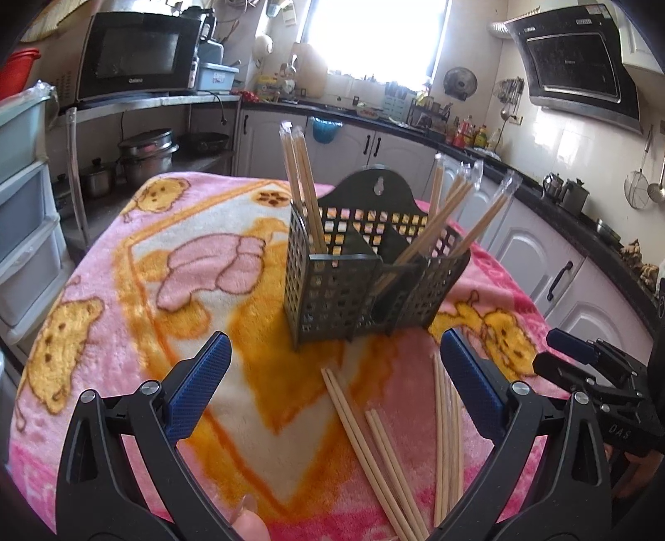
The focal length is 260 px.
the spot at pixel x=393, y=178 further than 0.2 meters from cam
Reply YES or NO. YES
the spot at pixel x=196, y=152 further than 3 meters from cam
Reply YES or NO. NO
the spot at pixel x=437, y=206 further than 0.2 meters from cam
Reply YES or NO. YES
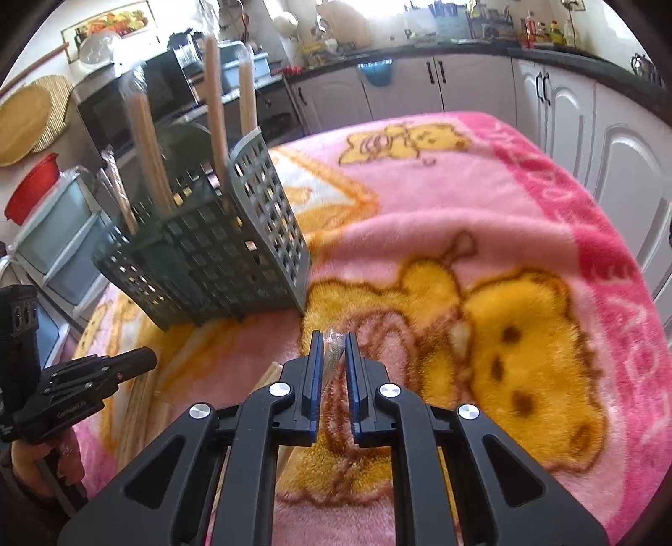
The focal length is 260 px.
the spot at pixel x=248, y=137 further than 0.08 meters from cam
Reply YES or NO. YES
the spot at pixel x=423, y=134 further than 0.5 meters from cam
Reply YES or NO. NO
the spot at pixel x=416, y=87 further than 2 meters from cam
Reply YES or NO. NO
